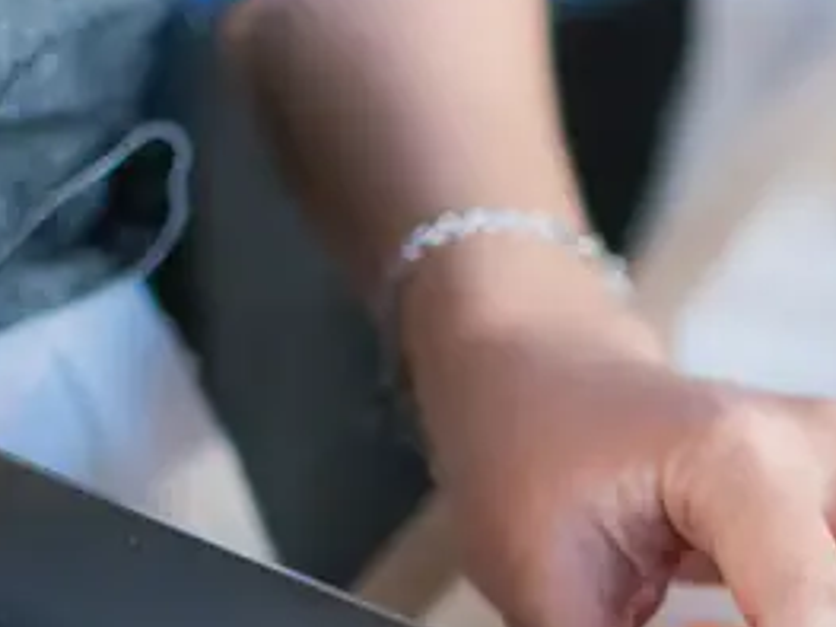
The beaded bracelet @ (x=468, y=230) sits 26.7 inches from the camera.
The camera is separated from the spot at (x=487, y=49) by 27.8 inches.
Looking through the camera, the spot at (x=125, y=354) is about 27.4 inches away.
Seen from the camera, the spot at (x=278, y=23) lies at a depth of 28.0 inches.
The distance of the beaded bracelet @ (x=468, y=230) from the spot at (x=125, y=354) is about 3.2 inches.
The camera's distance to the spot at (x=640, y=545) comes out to 24.5 inches.
